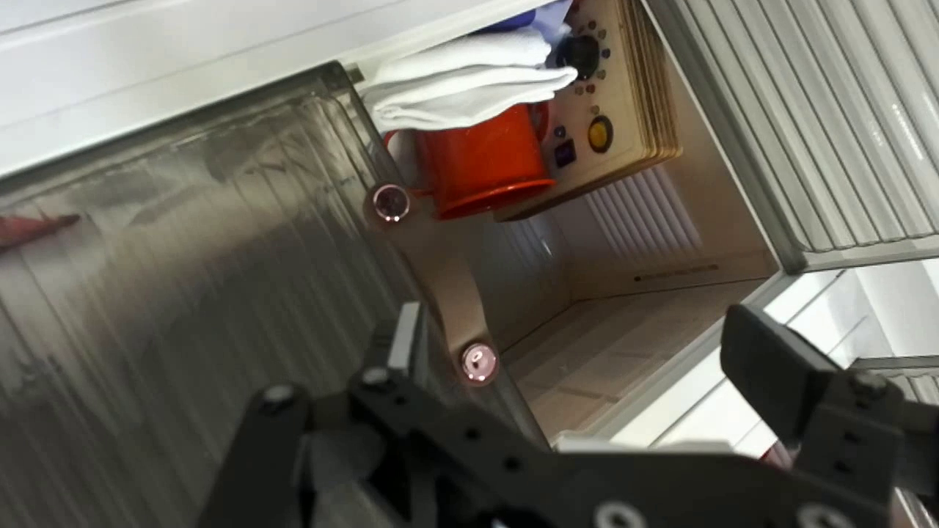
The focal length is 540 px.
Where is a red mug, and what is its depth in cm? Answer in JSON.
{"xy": [484, 169], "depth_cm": 35.1}
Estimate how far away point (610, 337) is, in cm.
41.1
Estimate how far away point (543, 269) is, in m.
0.567
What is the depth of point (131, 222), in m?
0.209
